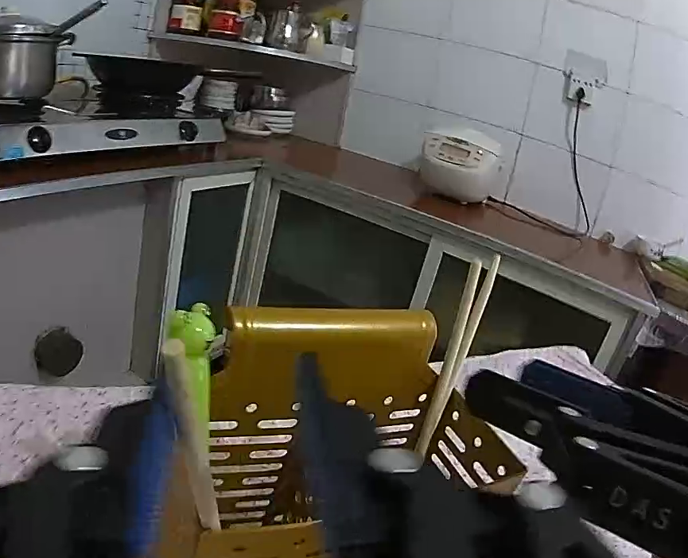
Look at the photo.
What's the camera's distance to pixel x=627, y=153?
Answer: approx. 140.4 centimetres
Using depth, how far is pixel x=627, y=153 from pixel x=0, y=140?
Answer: approx. 172.9 centimetres
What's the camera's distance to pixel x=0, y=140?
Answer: approx. 68.8 centimetres
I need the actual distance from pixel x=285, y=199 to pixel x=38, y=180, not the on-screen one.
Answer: approx. 73.4 centimetres
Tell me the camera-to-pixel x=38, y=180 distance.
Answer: approx. 73.9 centimetres
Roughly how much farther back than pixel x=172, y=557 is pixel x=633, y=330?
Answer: approx. 81.7 centimetres
